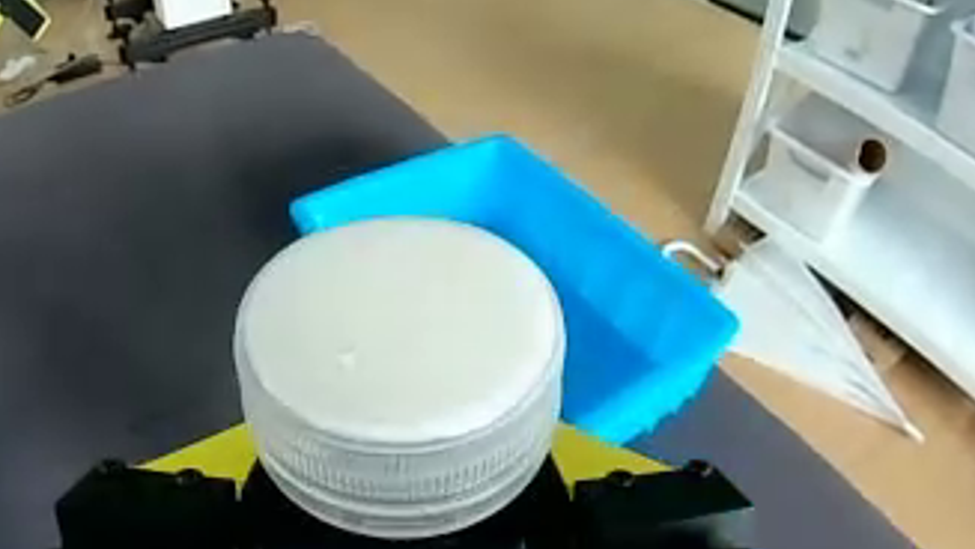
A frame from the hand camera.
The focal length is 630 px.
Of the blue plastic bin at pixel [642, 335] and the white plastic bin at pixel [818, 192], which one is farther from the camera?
the white plastic bin
